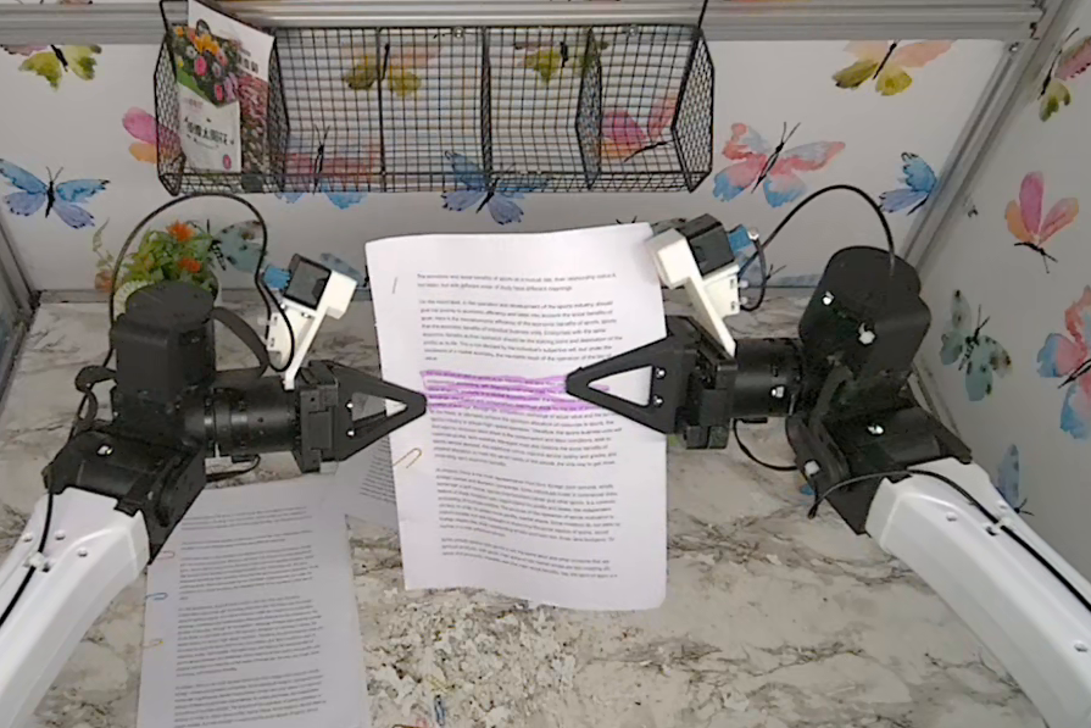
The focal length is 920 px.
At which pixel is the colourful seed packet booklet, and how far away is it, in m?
(211, 79), 0.916 m
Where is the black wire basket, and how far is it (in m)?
(358, 93), 0.994 m
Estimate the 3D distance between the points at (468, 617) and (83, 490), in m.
0.498
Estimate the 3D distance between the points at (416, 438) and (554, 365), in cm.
12.5
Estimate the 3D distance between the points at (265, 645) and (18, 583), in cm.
46.0
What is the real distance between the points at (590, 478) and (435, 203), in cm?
58.2
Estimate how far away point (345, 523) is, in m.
1.010
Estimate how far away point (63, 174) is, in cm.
112.8
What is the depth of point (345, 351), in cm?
117.6
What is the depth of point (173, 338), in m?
0.580
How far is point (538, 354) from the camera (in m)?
0.649
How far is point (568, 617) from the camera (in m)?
0.941
